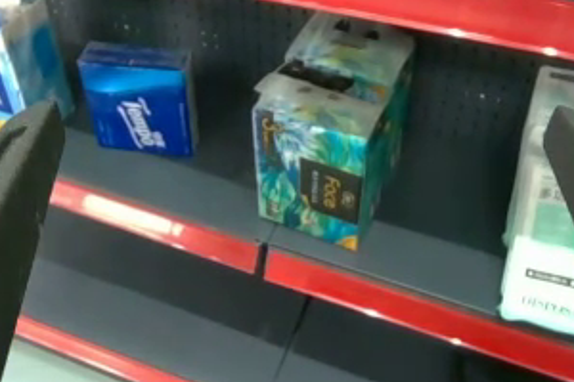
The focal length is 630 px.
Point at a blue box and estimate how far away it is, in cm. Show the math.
Pixel: (136, 77)
Endpoints: (87, 93), (194, 104)
Size in pixels = √((194 − 87)² + (104 − 93)²) = 108 px
Actual size ≈ 14.1 cm
Depth = focal length × actual size / size in pixels = 630 × 14.1 / 108 = 82.2 cm
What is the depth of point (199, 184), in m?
0.844
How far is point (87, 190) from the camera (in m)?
0.843
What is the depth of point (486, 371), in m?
1.013
